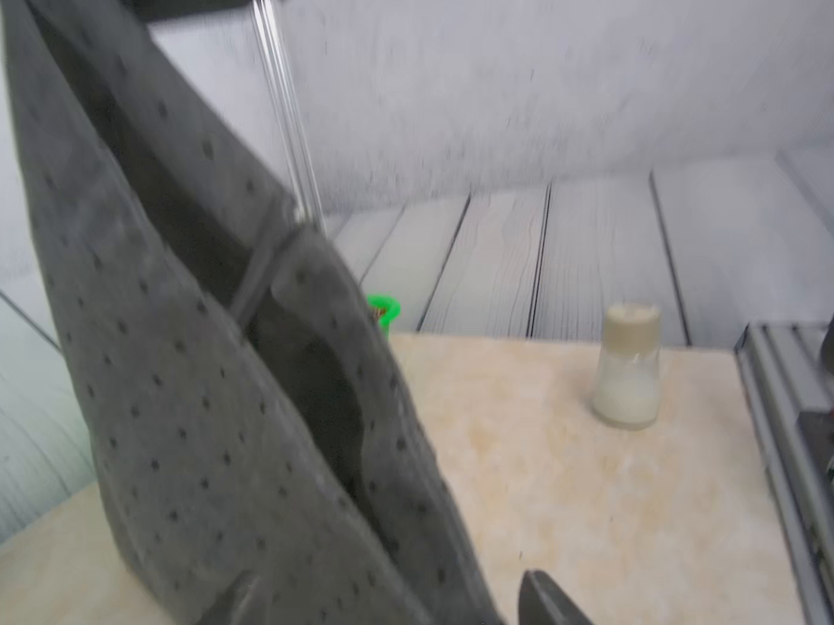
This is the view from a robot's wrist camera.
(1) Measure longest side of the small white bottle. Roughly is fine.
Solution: The real-world length of the small white bottle comes to approximately 12 cm.
